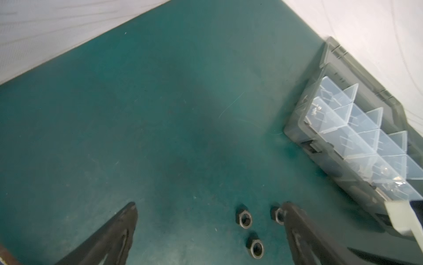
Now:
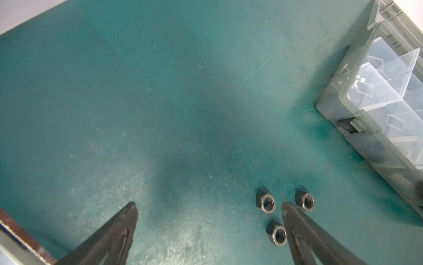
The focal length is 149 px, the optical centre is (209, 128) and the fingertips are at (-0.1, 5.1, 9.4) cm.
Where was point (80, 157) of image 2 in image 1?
[75, 186]
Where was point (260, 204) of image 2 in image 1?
[239, 220]
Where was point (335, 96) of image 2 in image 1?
[296, 123]
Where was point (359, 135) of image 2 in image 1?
[319, 154]
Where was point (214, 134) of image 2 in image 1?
[197, 159]
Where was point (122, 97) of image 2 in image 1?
[116, 131]
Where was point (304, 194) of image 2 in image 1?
[277, 208]
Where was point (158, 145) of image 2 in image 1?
[147, 172]
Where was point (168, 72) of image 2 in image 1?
[157, 107]
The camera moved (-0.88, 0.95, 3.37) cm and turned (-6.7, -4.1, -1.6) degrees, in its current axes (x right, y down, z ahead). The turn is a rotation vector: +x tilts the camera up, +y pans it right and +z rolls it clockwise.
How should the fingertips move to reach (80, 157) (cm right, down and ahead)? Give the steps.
Same point in image 1: (75, 186)
Lens distortion: small
Without the rotation = (75, 186) rotated by (6.7, 4.1, 1.6) degrees = (96, 161)
Parallax in x = 96 - 80 = 16 px
Pixels from centre = 96 - 209 = -113 px
Depth = (focal length * move right - pixels from centre * move ahead) / parallax = (149 * (-0.88) - (-113) * 3.37) / 16 = (-131.12 - (-380.81)) / 16 = 249.69 / 16 = 15.6 cm
Right of the camera = (x - centre x) * depth / focal length = (80 - 209) * 15.6 / 149 = -13.5 cm
Down from the camera = (y - centre y) * depth / focal length = (157 - 128) * 15.6 / 149 = 3.0 cm
From the fingertips = (right, down, depth) - fingertips = (-13.5, 3.0, 15.6) - (-0.1, 5.1, 9.4) = (-13.4, -2.1, 6.2) cm
Between the fingers? no
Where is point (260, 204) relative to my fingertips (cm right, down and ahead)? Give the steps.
Same point in image 1: (239, 220)
Lens distortion: small
Without the rotation = (239, 220) rotated by (6.7, 4.1, 1.6) degrees = (246, 200)
Parallax in x = 246 - 260 = -14 px
Pixels from centre = 246 - 209 = 37 px
Depth = (focal length * move right - pixels from centre * move ahead) / parallax = (149 * (-0.88) - 37 * 3.37) / (-14) = (-131.12 - 124.69) / (-14) = -255.81 / (-14) = 18.3 cm
Right of the camera ~ 6.4 cm
Down from the camera ~ 8.8 cm
From the fingertips = (right, down, depth) - fingertips = (6.4, 8.8, 18.3) - (-0.1, 5.1, 9.4) = (6.5, 3.7, 8.9) cm
Between the fingers? no
